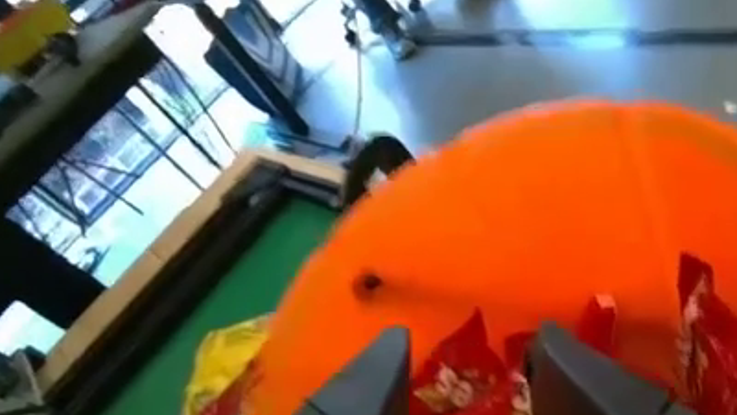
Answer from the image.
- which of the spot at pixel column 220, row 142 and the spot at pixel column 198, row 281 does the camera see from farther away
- The farther one is the spot at pixel column 220, row 142.
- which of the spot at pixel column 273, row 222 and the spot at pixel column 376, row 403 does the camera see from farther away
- The farther one is the spot at pixel column 273, row 222.
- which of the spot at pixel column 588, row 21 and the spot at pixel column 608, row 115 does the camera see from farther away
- The farther one is the spot at pixel column 588, row 21.
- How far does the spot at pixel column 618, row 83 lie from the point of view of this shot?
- Looks like 180.1 centimetres.
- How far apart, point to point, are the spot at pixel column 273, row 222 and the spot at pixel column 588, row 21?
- Close to 192.3 centimetres.
